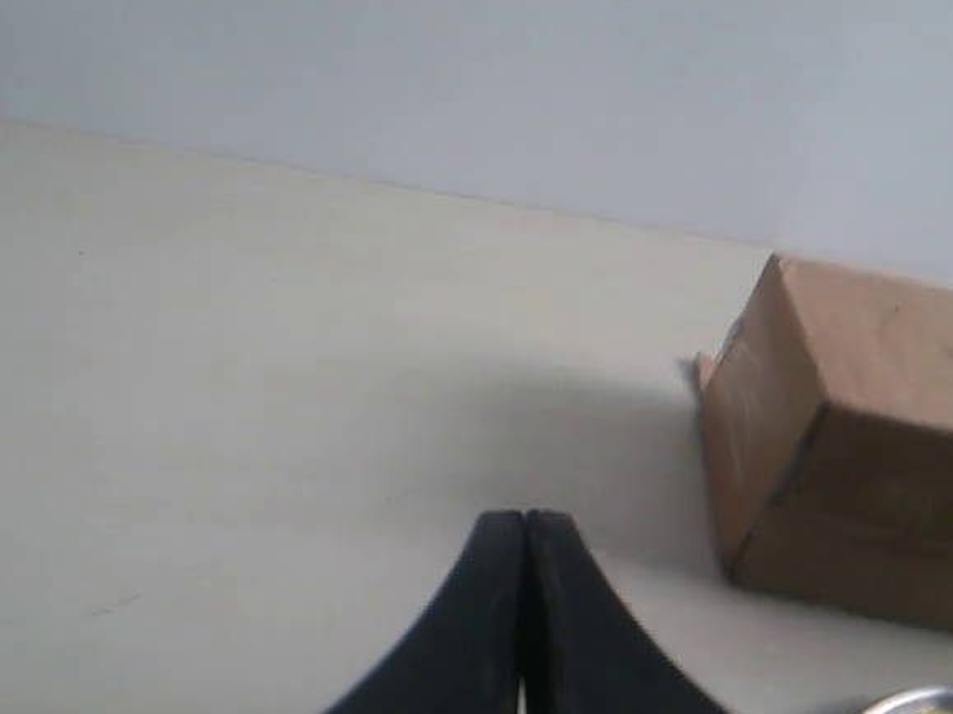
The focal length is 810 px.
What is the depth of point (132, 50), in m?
0.608
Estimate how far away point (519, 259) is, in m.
0.601
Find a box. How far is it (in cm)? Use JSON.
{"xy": [873, 443], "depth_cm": 32.3}
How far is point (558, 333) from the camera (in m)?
0.525
